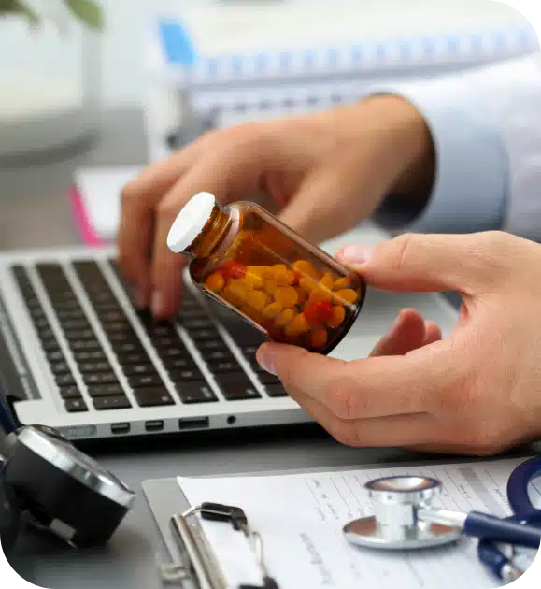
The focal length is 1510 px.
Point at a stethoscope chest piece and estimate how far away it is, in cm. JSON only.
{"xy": [401, 516], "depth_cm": 57.3}
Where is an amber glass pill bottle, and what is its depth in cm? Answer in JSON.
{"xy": [266, 273], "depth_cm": 62.5}
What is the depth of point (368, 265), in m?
0.658
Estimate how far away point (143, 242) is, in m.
0.816
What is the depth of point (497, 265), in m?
0.638
